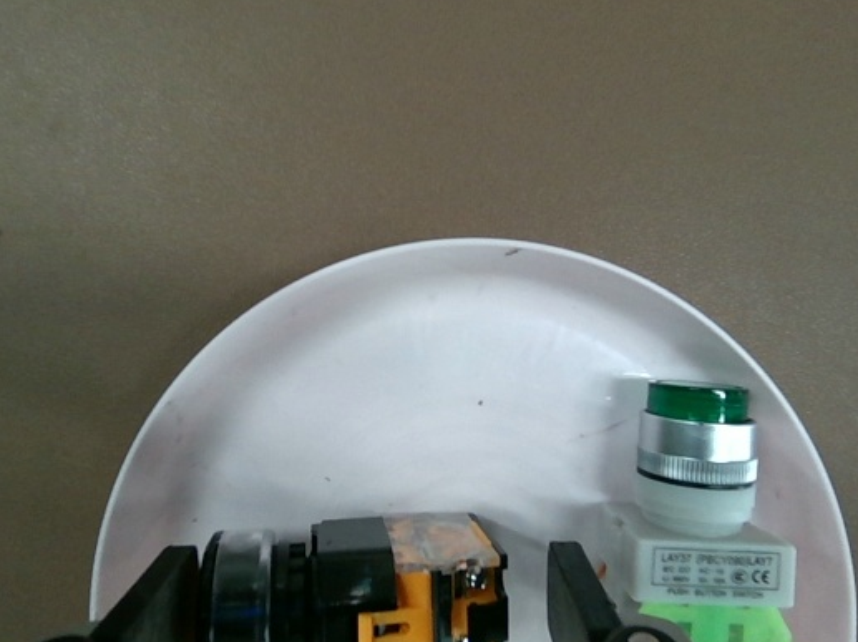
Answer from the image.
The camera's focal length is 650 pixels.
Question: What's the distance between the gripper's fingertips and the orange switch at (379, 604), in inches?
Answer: 1.1

